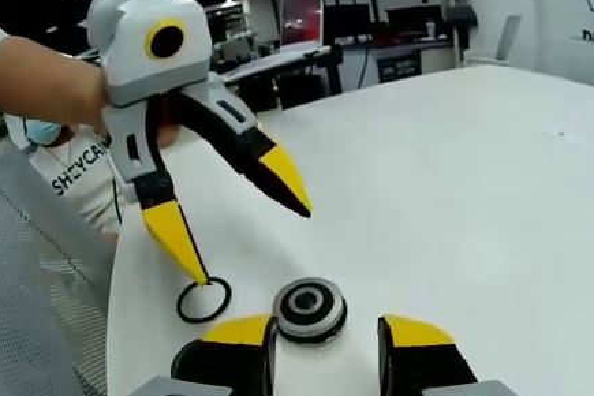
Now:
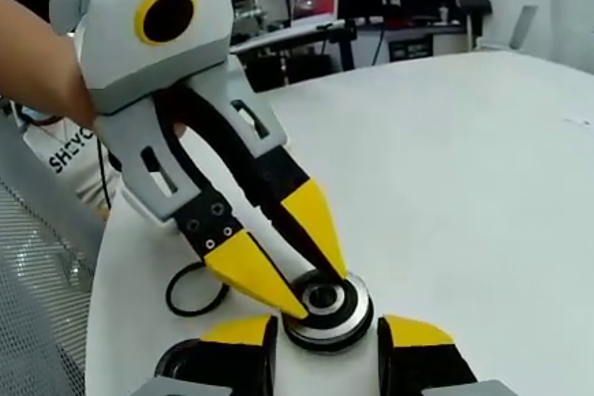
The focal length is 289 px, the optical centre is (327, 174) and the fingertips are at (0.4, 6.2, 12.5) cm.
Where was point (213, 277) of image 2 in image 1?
[218, 284]
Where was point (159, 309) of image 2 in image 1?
[170, 318]
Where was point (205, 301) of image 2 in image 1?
[212, 308]
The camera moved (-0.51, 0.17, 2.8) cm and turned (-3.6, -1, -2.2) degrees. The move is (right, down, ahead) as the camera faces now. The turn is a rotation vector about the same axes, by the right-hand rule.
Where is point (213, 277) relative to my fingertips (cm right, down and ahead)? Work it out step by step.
In image 1: (218, 284)
Lens distortion: too large to triangulate
Estimated depth: about 16.0 cm
Right of the camera: about -7.0 cm
Down from the camera: about 6.4 cm
From the fingertips = (right, down, depth) - fingertips = (-7.0, 6.4, 16.0) - (0.4, 6.2, 12.5) = (-7.4, 0.2, 3.5) cm
Between the fingers? no
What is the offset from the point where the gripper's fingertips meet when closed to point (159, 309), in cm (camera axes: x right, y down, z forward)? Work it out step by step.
In image 1: (170, 318)
Lens distortion: too large to triangulate
Estimated depth: about 13.9 cm
Right of the camera: about -10.1 cm
Down from the camera: about 8.1 cm
From the fingertips = (right, down, depth) - fingertips = (-10.1, 8.1, 13.9) - (0.4, 6.2, 12.5) = (-10.5, 1.9, 1.4) cm
Between the fingers? no
